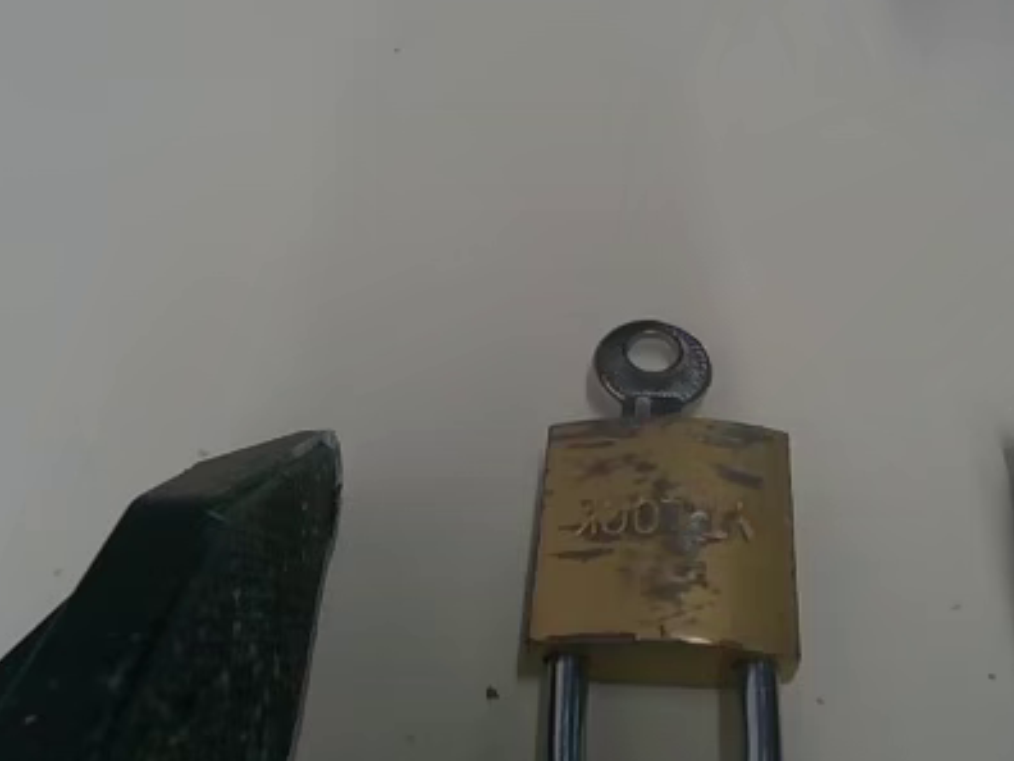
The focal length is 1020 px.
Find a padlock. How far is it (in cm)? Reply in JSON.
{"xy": [664, 577], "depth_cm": 8.8}
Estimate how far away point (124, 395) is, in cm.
11.4
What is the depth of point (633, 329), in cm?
11.2
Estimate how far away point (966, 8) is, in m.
0.148
